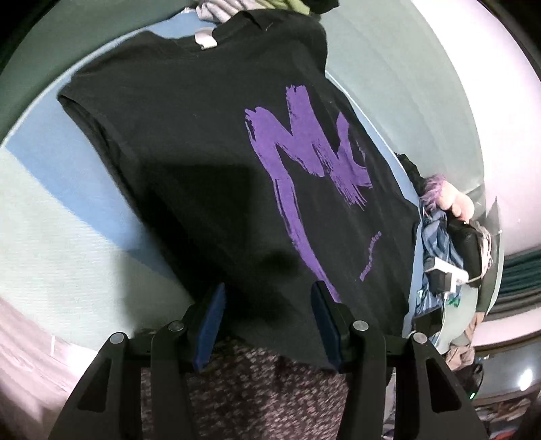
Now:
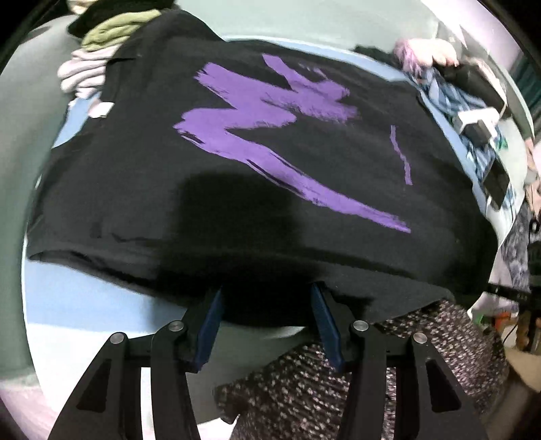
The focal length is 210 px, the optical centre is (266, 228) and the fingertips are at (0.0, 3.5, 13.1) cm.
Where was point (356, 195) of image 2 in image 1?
[322, 260]
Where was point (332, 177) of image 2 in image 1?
[315, 236]
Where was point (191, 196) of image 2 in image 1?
[220, 170]
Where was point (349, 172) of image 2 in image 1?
[329, 241]
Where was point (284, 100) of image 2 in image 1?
[326, 156]
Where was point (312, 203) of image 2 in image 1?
[291, 243]
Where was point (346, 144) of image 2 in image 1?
[341, 220]
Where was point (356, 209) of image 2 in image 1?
[316, 269]
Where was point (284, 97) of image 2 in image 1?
[327, 154]
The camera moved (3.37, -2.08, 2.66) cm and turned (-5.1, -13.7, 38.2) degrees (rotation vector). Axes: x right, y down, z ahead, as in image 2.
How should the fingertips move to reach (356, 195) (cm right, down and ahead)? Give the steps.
Same point in image 1: (322, 260)
Lens distortion: too large to triangulate
Estimated depth ~ 18.5 cm
Right of the camera ~ 8.5 cm
Down from the camera ~ -3.1 cm
Offset = (right, down, depth) - fingertips = (8.5, -3.1, 18.5) - (0.0, 3.5, 13.1) = (8.5, -6.6, 5.4) cm
Would closing now pinch that exact spot? no
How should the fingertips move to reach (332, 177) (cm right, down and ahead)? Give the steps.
Same point in image 1: (315, 236)
Lens distortion: small
Corrected for the turn = (315, 236) rotated by (5.1, 13.7, -38.2) degrees = (356, 166)
Shift in x = 356 - 332 = 24 px
Pixels from centre = 356 - 266 = 90 px
Depth = (focal length * move right - pixels from centre * move ahead) / shift = (210 * 3.37 - 90 * 2.66) / 24 = (707.7 - 239.4) / 24 = 468.3 / 24 = 19.5 cm
Right of the camera ~ 6.4 cm
Down from the camera ~ -5.0 cm
Offset = (right, down, depth) - fingertips = (6.4, -5.0, 19.5) - (0.0, 3.5, 13.1) = (6.4, -8.5, 6.4) cm
Would closing now pinch that exact spot? no
